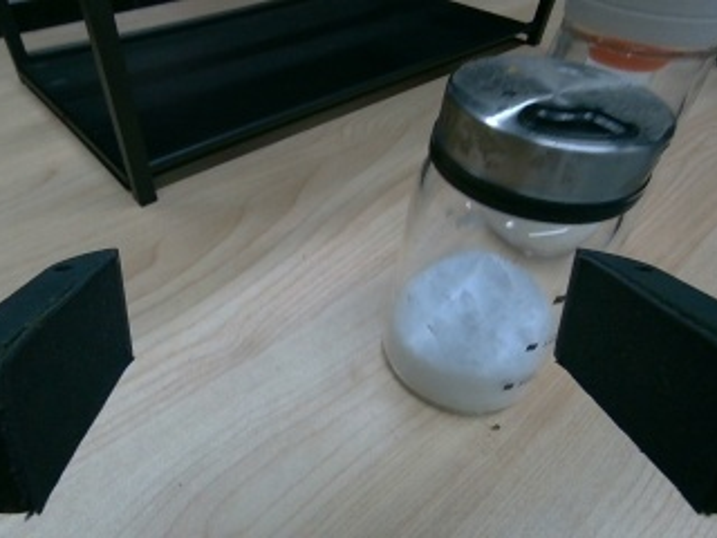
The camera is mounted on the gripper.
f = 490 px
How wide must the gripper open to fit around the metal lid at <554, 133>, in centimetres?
4.5 cm, roughly.

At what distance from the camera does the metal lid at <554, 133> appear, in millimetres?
Maybe 97 mm.

